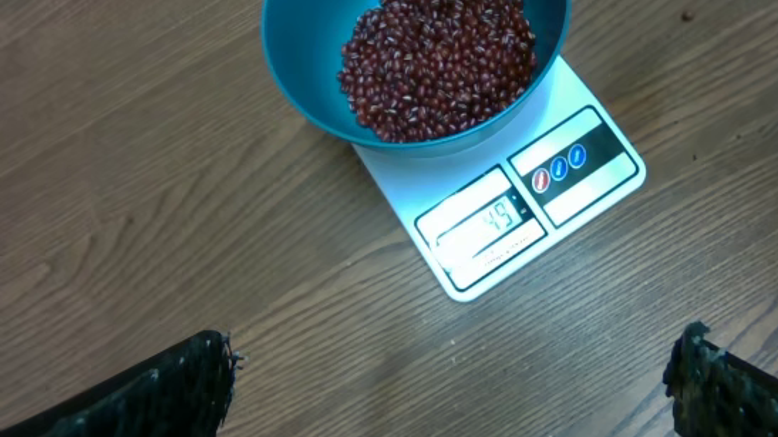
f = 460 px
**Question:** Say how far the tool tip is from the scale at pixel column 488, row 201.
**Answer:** approximately 20.7 cm

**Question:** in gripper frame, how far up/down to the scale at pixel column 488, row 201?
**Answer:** down: 6.3 cm

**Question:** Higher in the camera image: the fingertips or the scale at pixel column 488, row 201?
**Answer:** the scale at pixel column 488, row 201

